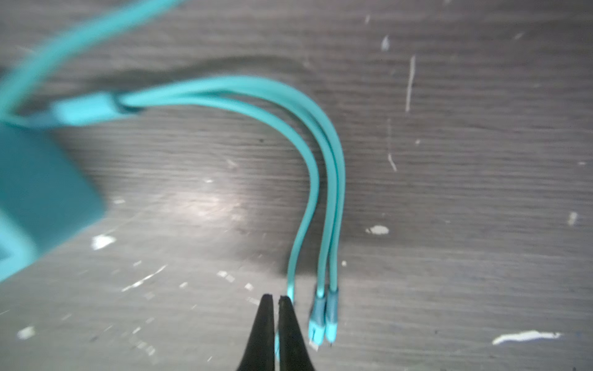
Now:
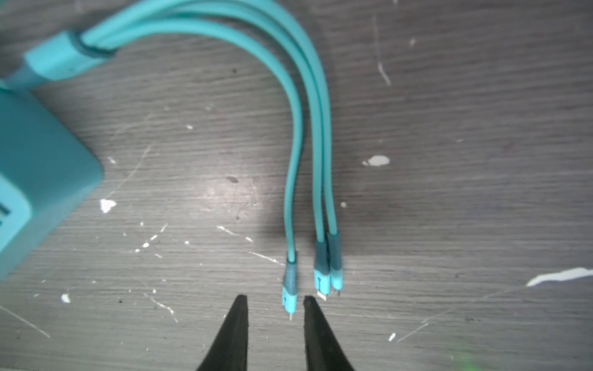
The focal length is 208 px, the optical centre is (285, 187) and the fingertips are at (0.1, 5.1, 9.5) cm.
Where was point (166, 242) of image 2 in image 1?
[161, 283]
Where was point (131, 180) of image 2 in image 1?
[135, 221]
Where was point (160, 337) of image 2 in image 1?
out of view
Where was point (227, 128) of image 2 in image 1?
[245, 187]
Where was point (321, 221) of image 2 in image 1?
[324, 278]
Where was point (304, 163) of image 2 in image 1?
[313, 224]
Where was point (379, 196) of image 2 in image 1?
[376, 259]
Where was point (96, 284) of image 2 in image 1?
[69, 319]
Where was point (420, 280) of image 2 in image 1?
[404, 334]
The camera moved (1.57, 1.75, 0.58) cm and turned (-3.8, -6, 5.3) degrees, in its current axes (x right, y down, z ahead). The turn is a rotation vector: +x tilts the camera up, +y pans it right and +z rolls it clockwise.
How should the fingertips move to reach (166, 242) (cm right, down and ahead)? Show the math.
In image 1: (161, 283)
Lens distortion: small
With the camera's turn undone = (161, 283) rotated by (3.8, 6, -5.3) degrees = (200, 271)
Shift in x = 200 - 166 = 34 px
Pixels from centre = 200 - 285 = -85 px
Depth = (focal length · move right - pixels from centre · move ahead) / shift = (208 · 1.57 - (-85) · 0.58) / 34 = (326.56 - (-49.3)) / 34 = 375.86 / 34 = 11.1 cm
Right of the camera ≈ -6.3 cm
Down from the camera ≈ 2.7 cm
From the fingertips = (right, down, depth) - fingertips = (-6.3, 2.7, 11.1) - (0.1, 5.1, 9.5) = (-6.4, -2.4, 1.6) cm
Between the fingers? no
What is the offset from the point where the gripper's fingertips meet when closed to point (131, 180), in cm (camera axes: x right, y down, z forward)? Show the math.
In image 1: (135, 221)
Lens distortion: small
With the camera's turn undone = (135, 221) rotated by (3.8, 6, -5.3) degrees = (170, 217)
Shift in x = 170 - 131 = 39 px
Pixels from centre = 170 - 285 = -115 px
Depth = (focal length · move right - pixels from centre · move ahead) / shift = (208 · 1.57 - (-115) · 0.58) / 39 = (326.56 - (-66.7)) / 39 = 393.26 / 39 = 10.1 cm
Right of the camera = (x - centre x) · depth / focal length = (131 - 285) · 10.1 / 208 = -7.5 cm
Down from the camera = (y - centre y) · depth / focal length = (180 - 187) · 10.1 / 208 = -0.3 cm
From the fingertips = (right, down, depth) - fingertips = (-7.5, -0.3, 10.1) - (0.1, 5.1, 9.5) = (-7.6, -5.4, 0.6) cm
Between the fingers? no
